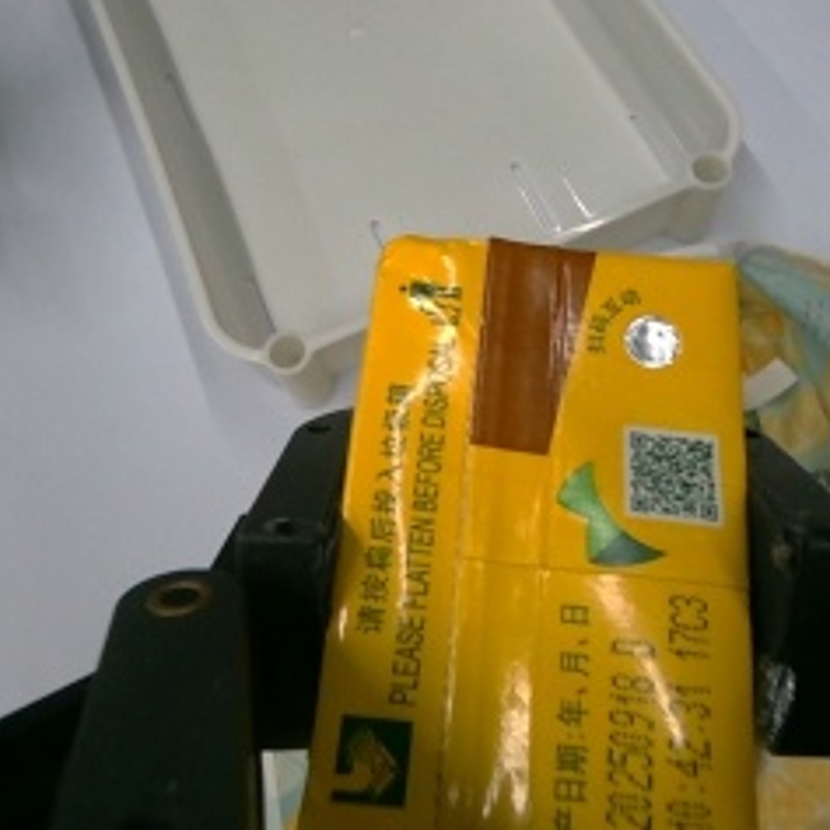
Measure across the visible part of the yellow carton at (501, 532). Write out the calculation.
True span: about 4.0 cm
Edges: (348, 532), (744, 532)
Apparent span = 744 - 348 = 396 px
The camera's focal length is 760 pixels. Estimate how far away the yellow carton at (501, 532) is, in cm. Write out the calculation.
Distance = focal length * true span / apparent span = 760 * 4.0 / 396 = 7.7 cm
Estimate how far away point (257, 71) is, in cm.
34.8
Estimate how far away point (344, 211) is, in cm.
31.7
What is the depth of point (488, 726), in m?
0.07
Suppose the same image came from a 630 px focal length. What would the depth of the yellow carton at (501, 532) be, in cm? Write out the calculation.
Distance = focal length * true span / apparent span = 630 * 4.0 / 396 = 6.4 cm
